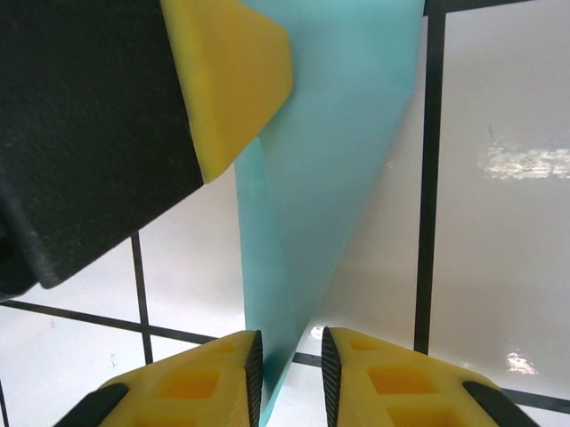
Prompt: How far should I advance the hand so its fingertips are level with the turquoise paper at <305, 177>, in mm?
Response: 27

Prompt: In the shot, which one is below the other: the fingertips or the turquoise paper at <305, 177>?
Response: the fingertips

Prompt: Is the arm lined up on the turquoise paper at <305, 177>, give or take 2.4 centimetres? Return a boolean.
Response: false

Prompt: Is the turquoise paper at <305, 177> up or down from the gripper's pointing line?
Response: up

